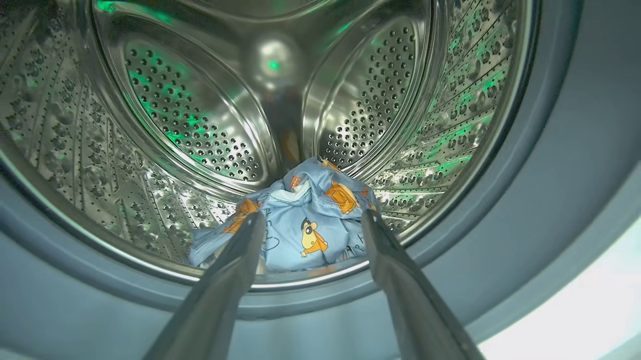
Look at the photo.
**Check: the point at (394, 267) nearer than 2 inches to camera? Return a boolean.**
False

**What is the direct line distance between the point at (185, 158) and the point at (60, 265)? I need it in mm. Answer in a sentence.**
Between the point at (185, 158) and the point at (60, 265), the distance is 288 millimeters.

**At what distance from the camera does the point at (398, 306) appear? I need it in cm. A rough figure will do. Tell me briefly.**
The depth of the point at (398, 306) is 7 centimeters.

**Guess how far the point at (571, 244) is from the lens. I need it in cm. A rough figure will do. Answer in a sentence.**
In this image, the depth of the point at (571, 244) is roughly 11 centimeters.

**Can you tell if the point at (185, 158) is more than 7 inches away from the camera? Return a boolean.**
True

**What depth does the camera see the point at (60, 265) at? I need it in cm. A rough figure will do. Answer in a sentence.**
Looking through the camera, the point at (60, 265) is about 17 centimeters away.

